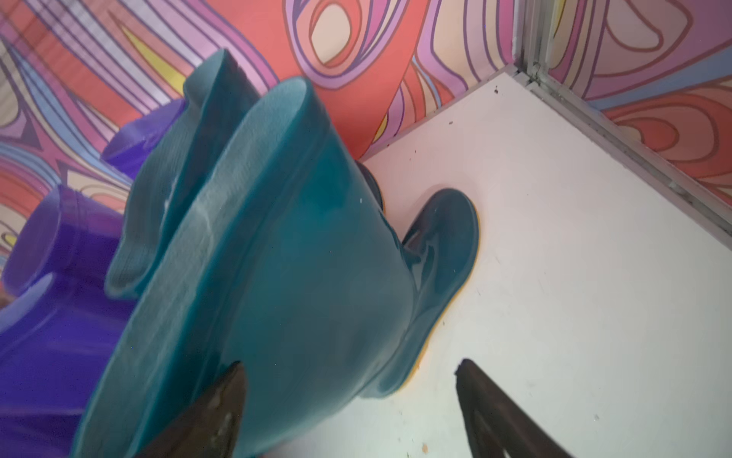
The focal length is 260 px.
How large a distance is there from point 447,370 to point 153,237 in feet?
0.96

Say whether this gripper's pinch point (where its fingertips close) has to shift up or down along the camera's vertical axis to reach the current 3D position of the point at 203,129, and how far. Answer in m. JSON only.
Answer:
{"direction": "up", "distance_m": 0.103}

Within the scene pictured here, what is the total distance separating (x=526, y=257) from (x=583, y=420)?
14.2 centimetres

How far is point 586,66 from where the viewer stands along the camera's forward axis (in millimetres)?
348

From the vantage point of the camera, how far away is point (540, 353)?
25.3 cm

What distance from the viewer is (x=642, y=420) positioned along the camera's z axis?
20.9cm

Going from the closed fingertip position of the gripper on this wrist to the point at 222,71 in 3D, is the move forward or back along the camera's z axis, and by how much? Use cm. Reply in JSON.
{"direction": "forward", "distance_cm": 7.0}

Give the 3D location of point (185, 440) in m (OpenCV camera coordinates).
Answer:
(-0.041, 0.048, 0.062)

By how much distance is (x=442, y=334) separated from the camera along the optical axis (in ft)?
0.98

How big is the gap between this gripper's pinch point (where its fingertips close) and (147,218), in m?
0.13

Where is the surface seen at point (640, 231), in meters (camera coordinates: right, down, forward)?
(0.290, 0.002, 0.258)

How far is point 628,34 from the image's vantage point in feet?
0.92

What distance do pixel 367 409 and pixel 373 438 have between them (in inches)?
1.02

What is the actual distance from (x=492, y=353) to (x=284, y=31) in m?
0.43

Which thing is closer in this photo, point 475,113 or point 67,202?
point 67,202

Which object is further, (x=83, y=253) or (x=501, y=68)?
(x=501, y=68)

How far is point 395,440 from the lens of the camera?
276 millimetres

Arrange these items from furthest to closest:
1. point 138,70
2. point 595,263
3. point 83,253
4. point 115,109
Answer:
point 115,109 → point 138,70 → point 595,263 → point 83,253

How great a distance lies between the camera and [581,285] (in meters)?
0.26

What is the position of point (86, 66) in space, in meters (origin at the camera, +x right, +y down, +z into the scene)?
(-0.326, -0.186, 0.312)

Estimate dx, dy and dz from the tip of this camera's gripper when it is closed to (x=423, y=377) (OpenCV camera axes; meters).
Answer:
(0.079, 0.106, 0.194)

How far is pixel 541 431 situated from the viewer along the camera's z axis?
62mm

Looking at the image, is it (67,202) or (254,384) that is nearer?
(254,384)

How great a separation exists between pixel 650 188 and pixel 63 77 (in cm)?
68.6

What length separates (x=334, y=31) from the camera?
34.2 centimetres

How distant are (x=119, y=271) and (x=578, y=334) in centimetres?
36.2

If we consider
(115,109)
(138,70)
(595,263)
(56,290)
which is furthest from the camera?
(115,109)
